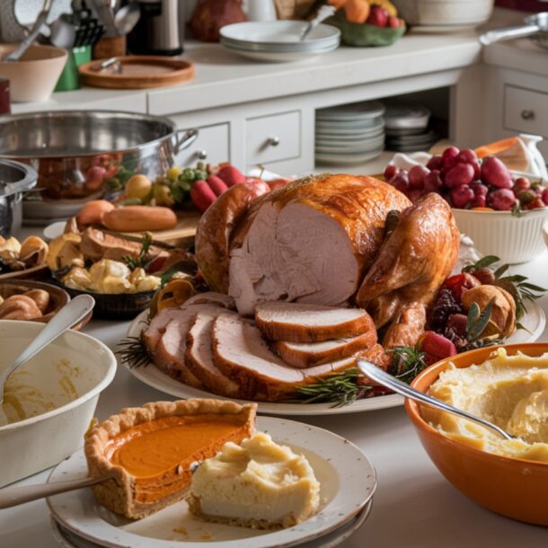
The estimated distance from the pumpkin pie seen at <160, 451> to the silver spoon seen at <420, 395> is 0.21 meters.
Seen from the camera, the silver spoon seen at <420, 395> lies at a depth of 1.37 meters.
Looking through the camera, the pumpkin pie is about 1.36 meters away.
